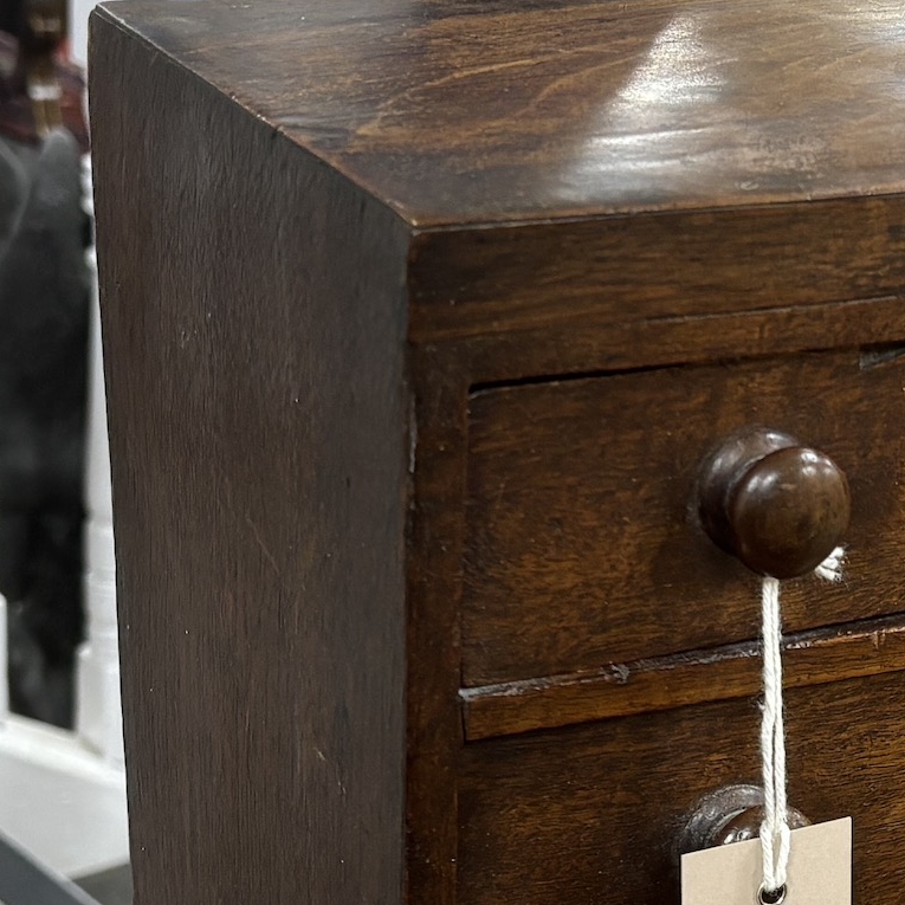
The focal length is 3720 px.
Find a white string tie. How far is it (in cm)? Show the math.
Position in the image: (774, 762)
Endpoints: (771, 576), (774, 904)
Apparent size = √((774 - 771)² + (904 - 576)²) = 328 px
True size ≈ 8.1 cm
Distance = focal length · true size / apparent size = 3720 · 8.1 / 328 = 91.9 cm
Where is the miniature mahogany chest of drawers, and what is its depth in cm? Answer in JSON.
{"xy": [564, 687], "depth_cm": 88.2}
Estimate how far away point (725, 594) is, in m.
0.896
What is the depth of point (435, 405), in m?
0.839
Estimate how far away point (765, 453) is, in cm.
87.0
